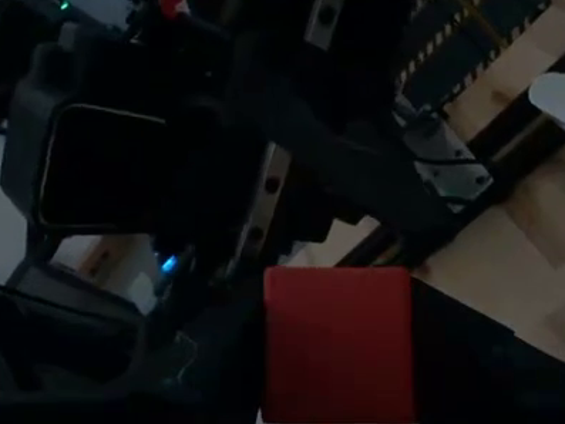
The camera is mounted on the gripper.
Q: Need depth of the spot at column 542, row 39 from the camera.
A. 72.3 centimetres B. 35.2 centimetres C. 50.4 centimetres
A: C
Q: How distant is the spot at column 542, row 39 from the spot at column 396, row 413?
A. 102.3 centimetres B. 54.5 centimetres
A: B
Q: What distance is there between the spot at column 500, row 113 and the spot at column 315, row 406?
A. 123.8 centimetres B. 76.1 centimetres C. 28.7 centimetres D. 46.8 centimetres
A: D
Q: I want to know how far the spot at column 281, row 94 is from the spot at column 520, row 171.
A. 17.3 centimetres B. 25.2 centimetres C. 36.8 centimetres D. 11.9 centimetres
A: C
